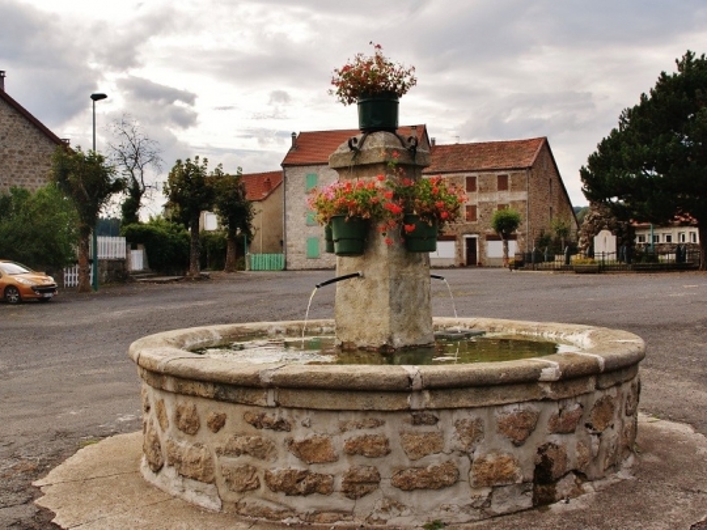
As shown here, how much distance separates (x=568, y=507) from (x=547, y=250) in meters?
41.3

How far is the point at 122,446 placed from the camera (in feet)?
18.4

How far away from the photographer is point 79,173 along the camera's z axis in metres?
25.2

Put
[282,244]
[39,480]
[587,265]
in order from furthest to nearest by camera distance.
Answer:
[282,244] → [587,265] → [39,480]

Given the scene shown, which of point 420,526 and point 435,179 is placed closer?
point 420,526

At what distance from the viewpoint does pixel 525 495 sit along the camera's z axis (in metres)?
4.04

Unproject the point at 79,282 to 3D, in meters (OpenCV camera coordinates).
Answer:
(-9.80, 0.61, 25.64)

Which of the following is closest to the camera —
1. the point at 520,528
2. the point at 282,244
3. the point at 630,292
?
the point at 520,528

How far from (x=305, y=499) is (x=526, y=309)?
12627 mm

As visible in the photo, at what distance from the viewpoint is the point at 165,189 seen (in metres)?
32.4

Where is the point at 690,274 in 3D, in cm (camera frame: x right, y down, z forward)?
(1273, 35, 2756)

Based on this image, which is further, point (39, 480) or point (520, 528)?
point (39, 480)

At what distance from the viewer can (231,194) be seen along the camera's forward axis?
3869 centimetres

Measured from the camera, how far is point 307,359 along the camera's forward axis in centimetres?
521

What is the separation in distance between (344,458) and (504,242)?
139 ft

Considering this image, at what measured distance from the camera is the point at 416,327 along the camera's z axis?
543cm

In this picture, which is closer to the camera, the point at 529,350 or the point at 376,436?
the point at 376,436

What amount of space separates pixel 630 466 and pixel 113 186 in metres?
24.0

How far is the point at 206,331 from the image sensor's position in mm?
6463

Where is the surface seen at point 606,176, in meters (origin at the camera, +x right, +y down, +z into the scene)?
(10.28, -3.61, 29.54)

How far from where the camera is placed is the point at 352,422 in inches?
151

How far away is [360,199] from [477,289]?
17708 mm

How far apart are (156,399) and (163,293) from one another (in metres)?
20.2
